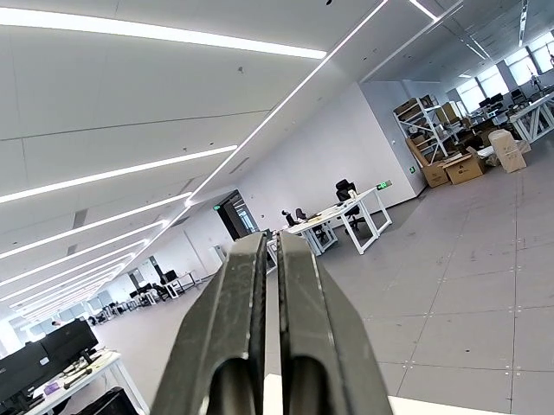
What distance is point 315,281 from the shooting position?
65mm

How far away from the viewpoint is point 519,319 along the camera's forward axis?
4.479ft

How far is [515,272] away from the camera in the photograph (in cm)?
171.4

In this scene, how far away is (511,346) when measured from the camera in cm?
125.0

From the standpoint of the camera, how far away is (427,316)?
1.784 metres

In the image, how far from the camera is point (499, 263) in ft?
6.250

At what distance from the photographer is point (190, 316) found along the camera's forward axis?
2.48 inches

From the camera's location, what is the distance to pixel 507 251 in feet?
6.525
